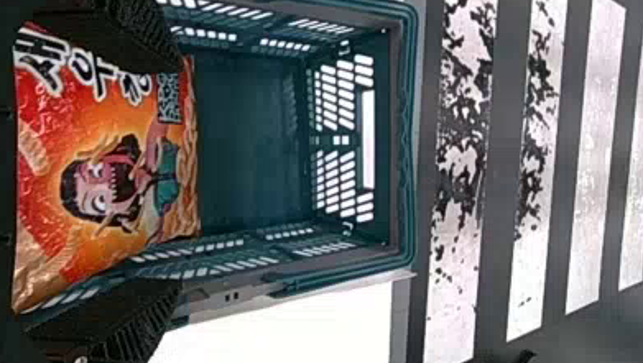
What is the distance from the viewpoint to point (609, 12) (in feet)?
8.275

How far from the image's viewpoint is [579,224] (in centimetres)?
255.4

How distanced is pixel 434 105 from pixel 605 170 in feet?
6.528

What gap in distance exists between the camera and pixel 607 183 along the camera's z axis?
2.763 m

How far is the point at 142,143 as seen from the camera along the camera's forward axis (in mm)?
234

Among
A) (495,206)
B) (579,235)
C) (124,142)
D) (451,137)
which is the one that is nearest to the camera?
(124,142)

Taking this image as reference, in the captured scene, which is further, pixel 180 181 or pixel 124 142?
pixel 180 181

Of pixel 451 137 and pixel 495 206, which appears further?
pixel 495 206

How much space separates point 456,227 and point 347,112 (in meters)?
1.613

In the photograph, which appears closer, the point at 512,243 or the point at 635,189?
the point at 512,243

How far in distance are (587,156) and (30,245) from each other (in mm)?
3129

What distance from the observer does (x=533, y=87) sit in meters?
2.072

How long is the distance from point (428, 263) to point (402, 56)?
156.2 centimetres

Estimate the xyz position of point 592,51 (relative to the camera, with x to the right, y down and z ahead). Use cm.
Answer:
(186.1, -89.4, 244.0)

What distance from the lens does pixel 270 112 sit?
1.267ft

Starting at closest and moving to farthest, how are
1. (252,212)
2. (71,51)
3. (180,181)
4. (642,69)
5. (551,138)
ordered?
(71,51), (180,181), (252,212), (551,138), (642,69)

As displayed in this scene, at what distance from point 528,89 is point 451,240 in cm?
102.5

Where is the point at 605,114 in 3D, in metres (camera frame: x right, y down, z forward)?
(2.101, -0.500, 2.636)

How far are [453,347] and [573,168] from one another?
4.961 feet

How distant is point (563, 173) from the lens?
236.0 cm

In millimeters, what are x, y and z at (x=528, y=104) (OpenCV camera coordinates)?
(1196, -448, 2059)

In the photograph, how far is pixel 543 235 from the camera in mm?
2286

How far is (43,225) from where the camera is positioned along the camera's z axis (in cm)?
17.3
